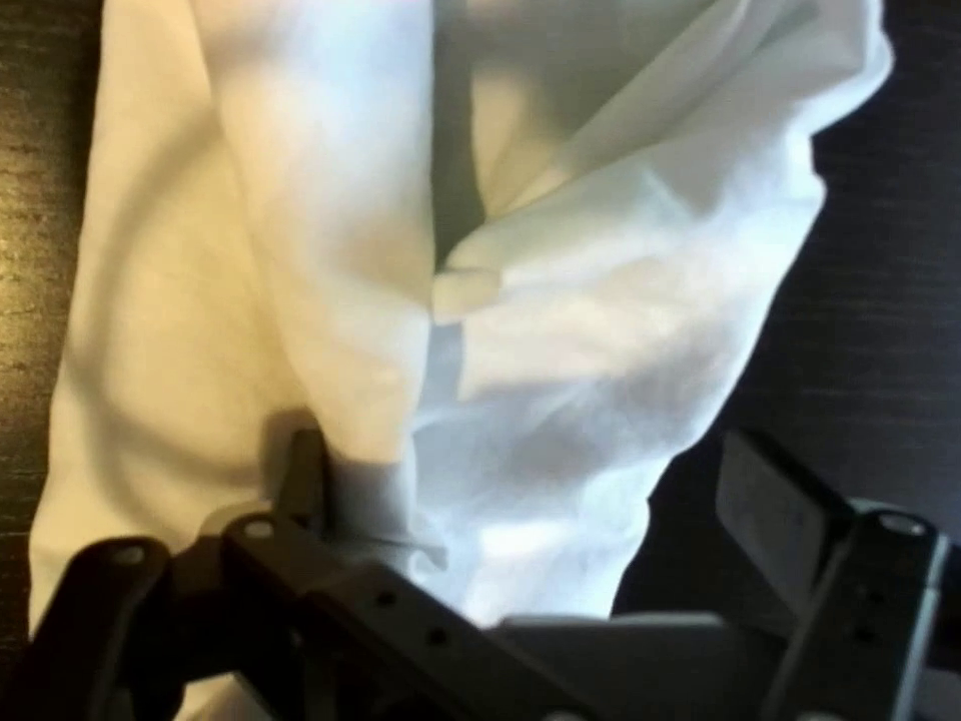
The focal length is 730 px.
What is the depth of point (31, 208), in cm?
17.2
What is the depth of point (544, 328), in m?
0.155
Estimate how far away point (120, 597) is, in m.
0.098
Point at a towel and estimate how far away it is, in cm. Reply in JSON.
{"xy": [336, 200], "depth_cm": 13.7}
